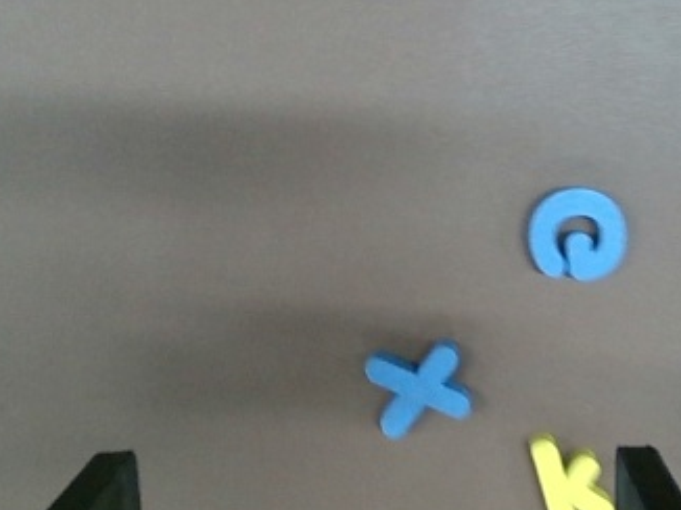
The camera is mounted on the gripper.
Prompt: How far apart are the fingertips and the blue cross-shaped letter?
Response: 110 millimeters

